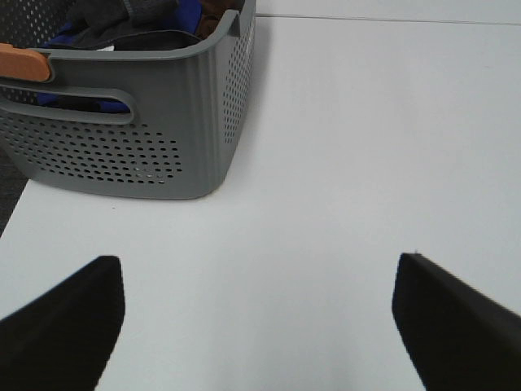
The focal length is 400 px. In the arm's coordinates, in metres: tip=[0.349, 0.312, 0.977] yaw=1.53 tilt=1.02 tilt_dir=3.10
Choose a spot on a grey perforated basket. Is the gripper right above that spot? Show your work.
Grey perforated basket: pixel (163, 121)
Going straight down, the gripper lands: below the image
Error right in the image ≈ -0.078 m
Error up in the image ≈ 0.197 m
Image right, in the arm's axes = (cos(yaw), sin(yaw)) = (cos(1.53), sin(1.53)) = (0.041, 0.999)
Image up, in the arm's axes = (-sin(yaw), cos(yaw)) = (-0.999, 0.041)
Move = error right × image right + error up × image up = -0.078 × (0.041, 0.999) + 0.197 × (-0.999, 0.041) = (-0.200, -0.070) m
Goal = tip + move = (0.349, 0.312) + (-0.200, -0.070) = (0.149, 0.242) m
Length of the move = √((-0.200)² + (-0.070)²) = 0.212 m
Lined up (within 0.02 m)? 0.212 ≥ 0.02, so no
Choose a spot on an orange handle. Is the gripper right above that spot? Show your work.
Orange handle: pixel (24, 63)
Going straight down, the gripper lands: below the image
Error right in the image ≈ -0.166 m
Error up in the image ≈ 0.192 m
Image right, in the arm's axes = (cos(yaw), sin(yaw)) = (cos(1.53), sin(1.53)) = (0.041, 0.999)
Image up, in the arm's axes = (-sin(yaw), cos(yaw)) = (-0.999, 0.041)
Move = error right × image right + error up × image up = -0.166 × (0.041, 0.999) + 0.192 × (-0.999, 0.041) = (-0.199, -0.158) m
Goal = tip + move = (0.349, 0.312) + (-0.199, -0.158) = (0.150, 0.154) m
Length of the move = √((-0.199)² + (-0.158)²) = 0.254 m
Lined up (within 0.02 m)? 0.254 ≥ 0.02, so no
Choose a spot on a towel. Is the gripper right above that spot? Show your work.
Towel: pixel (122, 21)
Going straight down, the gripper lands: below the image
Error right in the image ≈ -0.158 m
Error up in the image ≈ 0.389 m
Image right, in the arm's axes = (cos(yaw), sin(yaw)) = (cos(1.53), sin(1.53)) = (0.041, 0.999)
Image up, in the arm's axes = (-sin(yaw), cos(yaw)) = (-0.999, 0.041)
Move = error right × image right + error up × image up = -0.158 × (0.041, 0.999) + 0.389 × (-0.999, 0.041) = (-0.395, -0.142) m
Goal = tip + move = (0.349, 0.312) + (-0.395, -0.142) = (-0.046, 0.170) m
Length of the move = √((-0.395)² + (-0.142)²) = 0.420 m
Lined up (within 0.02 m)? 0.420 ≥ 0.02, so no
